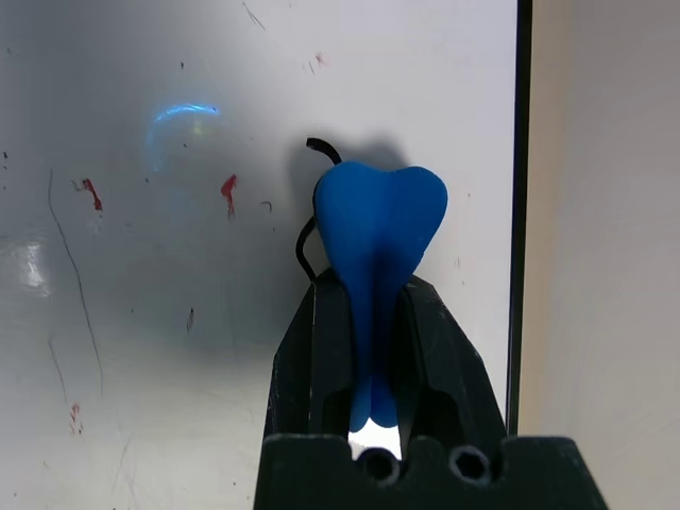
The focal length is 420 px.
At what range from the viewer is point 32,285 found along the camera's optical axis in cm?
10.5

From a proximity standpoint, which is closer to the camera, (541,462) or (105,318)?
(541,462)

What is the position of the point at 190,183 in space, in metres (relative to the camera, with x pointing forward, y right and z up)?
(0.118, -0.040, 0.020)

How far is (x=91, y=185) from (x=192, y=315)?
4.5 cm

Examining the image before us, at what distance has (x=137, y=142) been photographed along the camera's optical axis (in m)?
0.11

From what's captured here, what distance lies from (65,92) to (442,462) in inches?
4.52

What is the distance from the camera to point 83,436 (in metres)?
0.12

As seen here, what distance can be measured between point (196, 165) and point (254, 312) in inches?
1.92

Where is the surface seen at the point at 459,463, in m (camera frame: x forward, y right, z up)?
(0.064, 0.019, -0.032)

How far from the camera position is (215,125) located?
118 mm

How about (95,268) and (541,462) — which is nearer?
(541,462)

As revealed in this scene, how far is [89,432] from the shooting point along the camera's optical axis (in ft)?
0.38

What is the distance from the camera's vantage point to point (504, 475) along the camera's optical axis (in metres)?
0.06

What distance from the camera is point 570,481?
0.199 feet

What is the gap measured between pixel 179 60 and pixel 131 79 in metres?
0.01

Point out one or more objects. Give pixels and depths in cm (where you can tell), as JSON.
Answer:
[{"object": "black squiggle", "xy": [301, 250]}, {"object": "eraser", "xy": [377, 230], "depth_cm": 11.1}]

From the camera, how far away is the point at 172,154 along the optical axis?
114 millimetres
